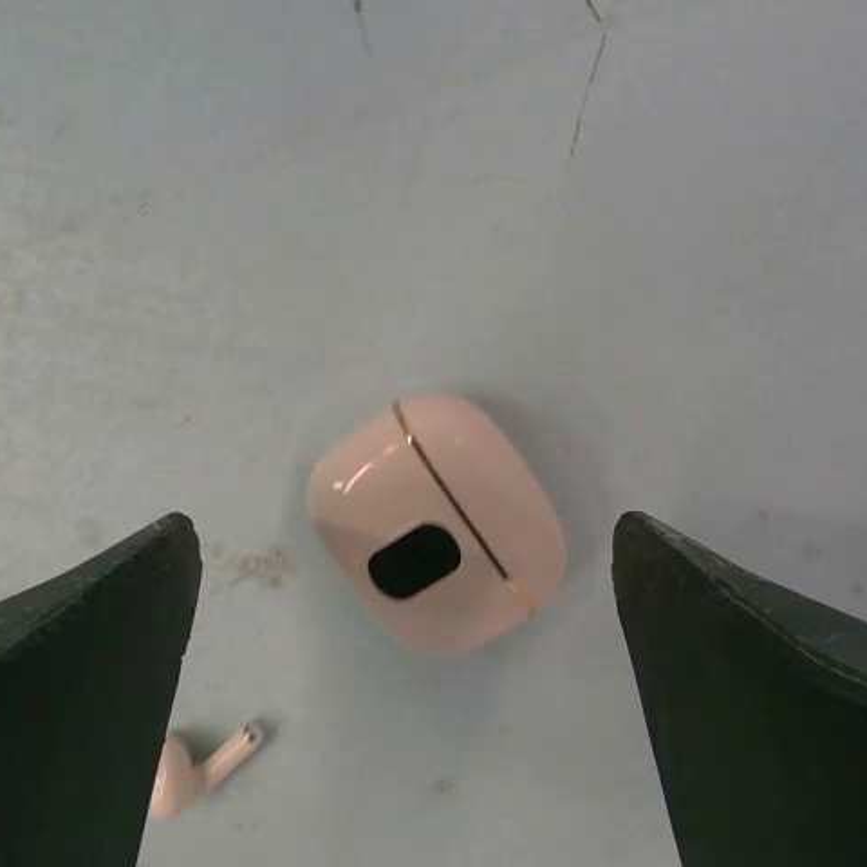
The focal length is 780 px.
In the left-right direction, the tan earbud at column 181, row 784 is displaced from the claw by 2in to the left.
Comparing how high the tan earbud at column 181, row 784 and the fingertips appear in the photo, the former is lower.
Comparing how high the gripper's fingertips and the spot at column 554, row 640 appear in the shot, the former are higher.
